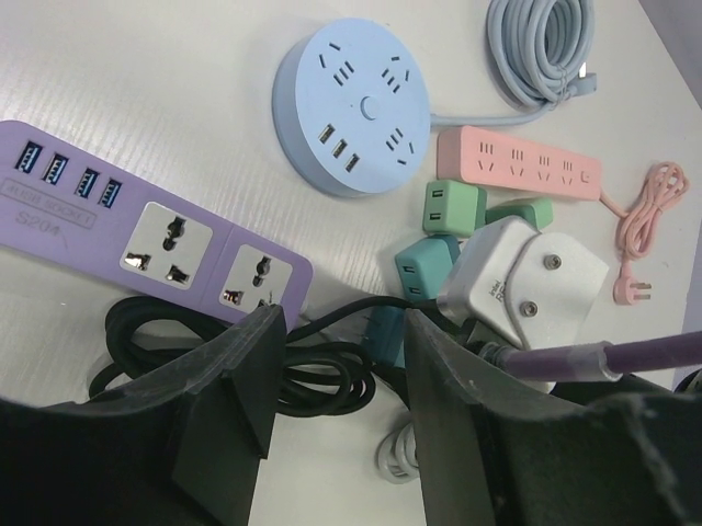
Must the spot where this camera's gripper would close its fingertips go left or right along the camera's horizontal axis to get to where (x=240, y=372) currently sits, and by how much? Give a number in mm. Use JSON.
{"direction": "left", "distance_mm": 21}

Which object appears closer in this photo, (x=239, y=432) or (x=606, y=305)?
(x=239, y=432)

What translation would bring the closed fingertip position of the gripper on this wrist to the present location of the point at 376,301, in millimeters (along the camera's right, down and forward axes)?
(19, 9, 156)

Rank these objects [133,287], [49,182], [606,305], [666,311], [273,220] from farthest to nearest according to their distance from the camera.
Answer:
1. [666,311]
2. [606,305]
3. [273,220]
4. [133,287]
5. [49,182]

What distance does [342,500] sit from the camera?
31.2cm

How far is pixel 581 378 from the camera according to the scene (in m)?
0.13

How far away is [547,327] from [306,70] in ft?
0.62

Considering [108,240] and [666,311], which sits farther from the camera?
[666,311]

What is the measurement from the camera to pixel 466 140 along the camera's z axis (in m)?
0.33

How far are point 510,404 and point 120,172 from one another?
19.1cm

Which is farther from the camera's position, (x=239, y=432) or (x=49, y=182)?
(x=49, y=182)

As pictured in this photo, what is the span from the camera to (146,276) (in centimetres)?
19.9

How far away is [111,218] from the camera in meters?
0.19

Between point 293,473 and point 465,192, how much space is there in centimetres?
23.8

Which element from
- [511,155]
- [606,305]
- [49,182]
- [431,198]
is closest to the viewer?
[49,182]

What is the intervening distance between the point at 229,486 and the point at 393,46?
0.27 metres

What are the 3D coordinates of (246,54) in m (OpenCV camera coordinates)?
(-0.064, -0.125, 0.250)

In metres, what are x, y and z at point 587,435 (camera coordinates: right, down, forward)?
(0.020, 0.014, 0.036)

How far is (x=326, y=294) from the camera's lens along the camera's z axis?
29.3cm

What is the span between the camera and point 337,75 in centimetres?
25.4

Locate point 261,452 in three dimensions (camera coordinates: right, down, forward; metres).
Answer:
(-0.026, 0.051, 0.118)

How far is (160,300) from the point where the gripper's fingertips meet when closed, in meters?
0.11

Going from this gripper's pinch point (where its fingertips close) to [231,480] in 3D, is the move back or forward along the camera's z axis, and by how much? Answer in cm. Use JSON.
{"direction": "back", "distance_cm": 5.9}

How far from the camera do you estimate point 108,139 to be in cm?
21.2

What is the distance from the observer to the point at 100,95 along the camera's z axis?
0.686 ft

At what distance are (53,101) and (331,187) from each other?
0.491 feet

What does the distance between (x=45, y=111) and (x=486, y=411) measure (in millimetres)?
232
